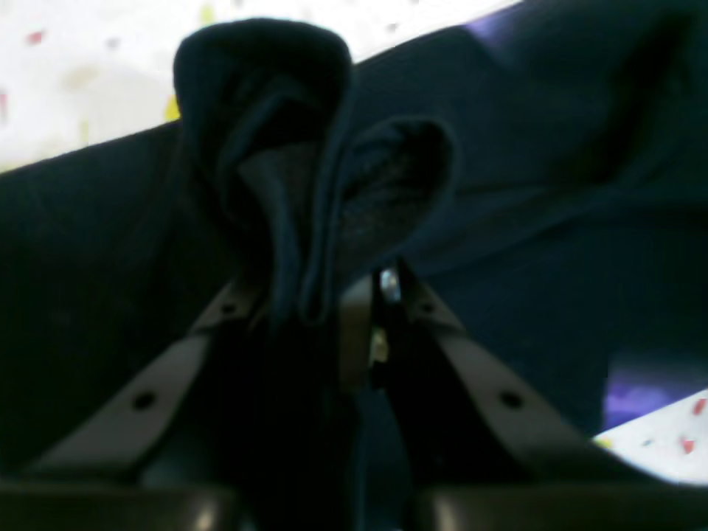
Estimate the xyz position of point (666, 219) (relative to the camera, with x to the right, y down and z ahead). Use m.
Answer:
(0.138, -0.020, 0.184)

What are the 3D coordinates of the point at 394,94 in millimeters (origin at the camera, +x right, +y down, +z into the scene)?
(17, -71, 169)

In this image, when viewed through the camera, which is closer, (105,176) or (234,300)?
(234,300)

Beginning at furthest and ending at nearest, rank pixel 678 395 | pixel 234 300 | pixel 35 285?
1. pixel 678 395
2. pixel 35 285
3. pixel 234 300

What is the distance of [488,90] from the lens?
0.576 feet

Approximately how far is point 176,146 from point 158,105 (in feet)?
0.07

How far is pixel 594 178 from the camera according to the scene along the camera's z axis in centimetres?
17.8

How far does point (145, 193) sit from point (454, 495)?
0.494 ft

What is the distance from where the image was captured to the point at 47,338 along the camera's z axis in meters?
0.14

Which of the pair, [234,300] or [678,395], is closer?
[234,300]

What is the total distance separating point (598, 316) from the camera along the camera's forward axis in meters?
0.18

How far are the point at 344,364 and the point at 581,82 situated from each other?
0.17m

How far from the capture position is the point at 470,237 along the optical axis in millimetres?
169

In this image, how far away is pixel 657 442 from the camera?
207mm

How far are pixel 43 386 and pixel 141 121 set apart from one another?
110mm

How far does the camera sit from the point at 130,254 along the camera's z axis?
14.9cm

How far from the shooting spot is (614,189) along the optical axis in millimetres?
177

